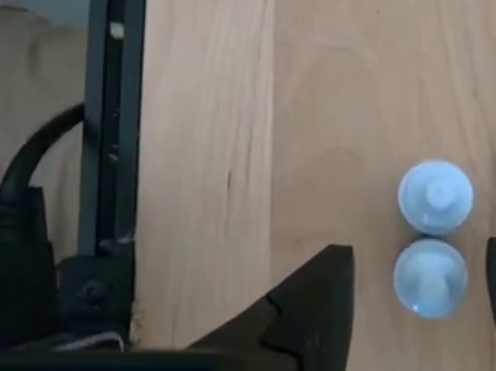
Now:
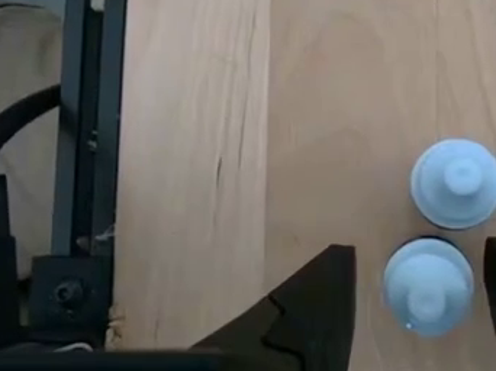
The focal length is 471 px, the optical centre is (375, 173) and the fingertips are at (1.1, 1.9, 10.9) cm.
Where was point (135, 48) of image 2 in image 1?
[152, 73]
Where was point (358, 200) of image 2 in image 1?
[352, 208]
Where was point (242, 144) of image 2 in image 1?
[250, 159]
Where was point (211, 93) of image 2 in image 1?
[221, 114]
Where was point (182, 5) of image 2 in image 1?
[195, 35]
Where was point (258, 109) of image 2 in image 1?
[264, 129]
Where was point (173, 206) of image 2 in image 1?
[188, 213]
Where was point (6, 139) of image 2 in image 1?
[42, 154]
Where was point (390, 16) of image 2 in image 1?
[379, 50]
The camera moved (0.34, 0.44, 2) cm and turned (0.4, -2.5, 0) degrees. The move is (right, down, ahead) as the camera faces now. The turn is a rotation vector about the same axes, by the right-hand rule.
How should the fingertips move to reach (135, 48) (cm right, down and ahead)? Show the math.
Match in image 1: (152, 73)
Lens distortion: small
Corrected for the turn = (152, 73) rotated by (-0.4, 2.5, 0) degrees = (177, 78)
Shift in x = 177 - 135 = 42 px
Pixels from centre = 177 - 375 = -198 px
Depth = (focal length × move right - pixels from centre × move ahead) / shift = (471 × 0.34 - (-198) × 2) / 42 = (160.14 - (-396)) / 42 = 556.14 / 42 = 13.2 cm
Right of the camera = (x - centre x) × depth / focal length = (135 - 375) × 13.2 / 471 = -6.7 cm
Down from the camera = (y - centre y) × depth / focal length = (48 - 173) × 13.2 / 471 = -3.5 cm
From the fingertips = (right, down, depth) - fingertips = (-6.7, -3.5, 13.2) - (1.1, 1.9, 10.9) = (-7.8, -5.4, 2.3) cm
Would closing now pinch that exact spot? no
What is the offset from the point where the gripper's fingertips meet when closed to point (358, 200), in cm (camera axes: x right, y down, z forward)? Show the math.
Match in image 1: (352, 208)
Lens distortion: small, but the parallax is too slight for a reliable depth
Depth by eye ≈ 12.1 cm
Right of the camera = (x - centre x) × depth / focal length = (358 - 375) × 12.1 / 471 = -0.4 cm
Down from the camera = (y - centre y) × depth / focal length = (200 - 173) × 12.1 / 471 = 0.7 cm
From the fingertips = (right, down, depth) - fingertips = (-0.4, 0.7, 12.1) - (1.1, 1.9, 10.9) = (-1.5, -1.2, 1.2) cm
Would closing now pinch that exact spot? no
